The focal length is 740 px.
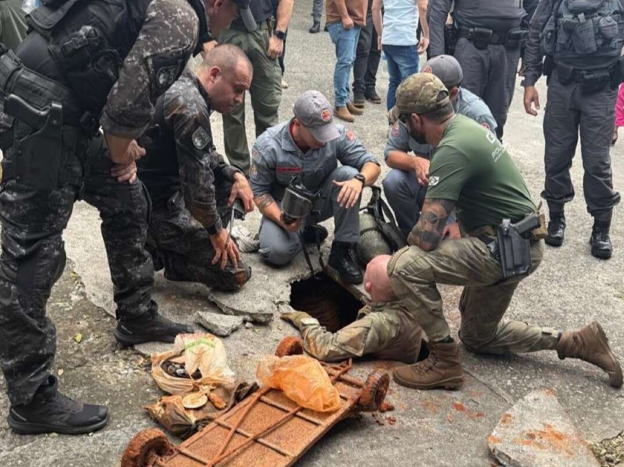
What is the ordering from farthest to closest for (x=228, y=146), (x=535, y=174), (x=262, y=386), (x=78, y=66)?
(x=535, y=174), (x=228, y=146), (x=262, y=386), (x=78, y=66)

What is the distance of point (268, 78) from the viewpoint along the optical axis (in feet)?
18.9

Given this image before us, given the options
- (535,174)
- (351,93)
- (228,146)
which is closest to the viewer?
(228,146)

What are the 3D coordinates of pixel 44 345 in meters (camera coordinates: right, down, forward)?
(-1.05, 0.44, 2.91)

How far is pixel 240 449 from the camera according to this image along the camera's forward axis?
2.86 metres

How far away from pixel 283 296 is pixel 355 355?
0.78 m

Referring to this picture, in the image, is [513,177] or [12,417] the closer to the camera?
[12,417]

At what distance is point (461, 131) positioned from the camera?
3507 mm

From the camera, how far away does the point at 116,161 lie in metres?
3.03

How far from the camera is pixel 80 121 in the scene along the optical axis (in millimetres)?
2825

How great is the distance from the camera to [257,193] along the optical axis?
4680mm

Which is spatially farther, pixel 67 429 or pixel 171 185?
pixel 171 185

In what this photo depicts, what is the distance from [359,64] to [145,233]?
5178mm

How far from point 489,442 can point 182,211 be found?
2029 mm

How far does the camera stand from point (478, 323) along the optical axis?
12.9 ft

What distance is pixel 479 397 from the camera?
3.68 metres

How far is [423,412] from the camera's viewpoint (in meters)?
3.46

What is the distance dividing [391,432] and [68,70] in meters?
1.99

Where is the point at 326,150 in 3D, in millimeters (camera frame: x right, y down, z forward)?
(88, -518, 4636)

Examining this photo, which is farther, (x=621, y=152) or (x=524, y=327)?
(x=621, y=152)

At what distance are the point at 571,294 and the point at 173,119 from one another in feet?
9.19

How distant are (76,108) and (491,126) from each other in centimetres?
290

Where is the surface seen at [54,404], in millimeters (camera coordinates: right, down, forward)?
(-1031, 686, 2978)
